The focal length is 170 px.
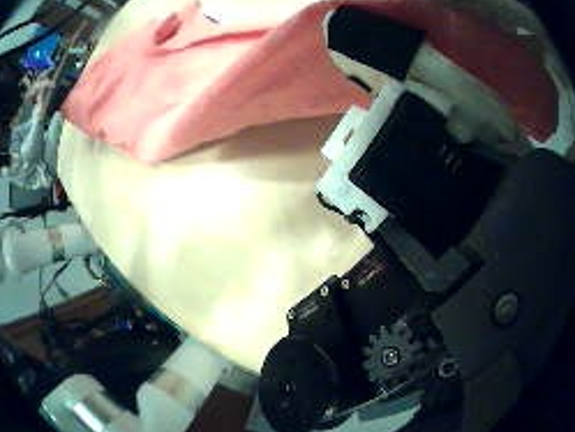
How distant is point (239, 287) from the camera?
0.759ft

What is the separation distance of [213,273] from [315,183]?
0.186 metres

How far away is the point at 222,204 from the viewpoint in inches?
8.44

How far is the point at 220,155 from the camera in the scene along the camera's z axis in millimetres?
204

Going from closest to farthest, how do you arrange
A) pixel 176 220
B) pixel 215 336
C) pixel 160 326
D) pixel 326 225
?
pixel 326 225
pixel 176 220
pixel 215 336
pixel 160 326

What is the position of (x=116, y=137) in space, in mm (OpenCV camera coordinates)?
(-286, -122, 189)

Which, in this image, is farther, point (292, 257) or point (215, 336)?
point (215, 336)

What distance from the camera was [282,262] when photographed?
0.710ft

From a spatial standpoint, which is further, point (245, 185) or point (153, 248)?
point (153, 248)

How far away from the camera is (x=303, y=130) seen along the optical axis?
7.37 inches

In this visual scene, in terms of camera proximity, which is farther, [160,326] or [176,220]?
[160,326]

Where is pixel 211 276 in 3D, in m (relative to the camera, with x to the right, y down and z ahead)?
(-0.108, 0.090, 0.235)

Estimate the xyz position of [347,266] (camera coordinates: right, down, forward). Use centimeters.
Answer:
(7.3, 6.2, 20.7)

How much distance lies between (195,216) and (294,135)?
0.170 meters

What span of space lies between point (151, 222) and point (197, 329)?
203 millimetres

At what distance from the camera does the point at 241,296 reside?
0.766ft

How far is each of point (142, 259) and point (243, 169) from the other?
0.853 ft

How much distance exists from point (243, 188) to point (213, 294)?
167 millimetres

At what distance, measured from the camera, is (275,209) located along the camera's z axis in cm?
20.7

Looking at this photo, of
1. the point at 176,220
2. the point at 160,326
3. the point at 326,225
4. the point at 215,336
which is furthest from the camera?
the point at 160,326

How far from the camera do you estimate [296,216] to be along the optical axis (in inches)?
8.06

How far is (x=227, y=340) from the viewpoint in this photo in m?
0.255

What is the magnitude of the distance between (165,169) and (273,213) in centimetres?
17.8
